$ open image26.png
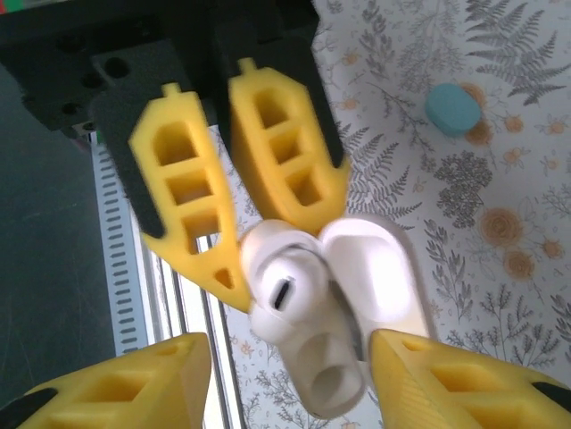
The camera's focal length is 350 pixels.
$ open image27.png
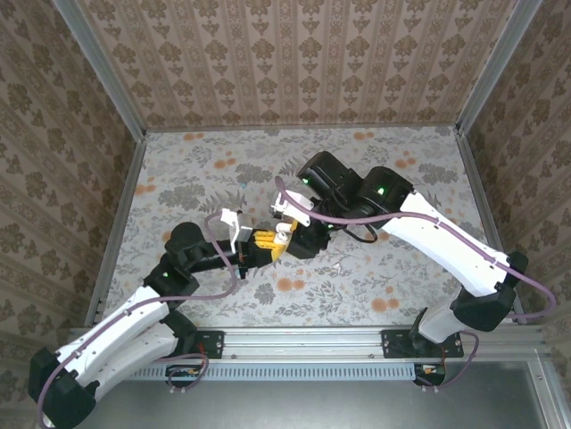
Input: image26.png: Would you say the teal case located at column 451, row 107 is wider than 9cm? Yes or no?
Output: No.
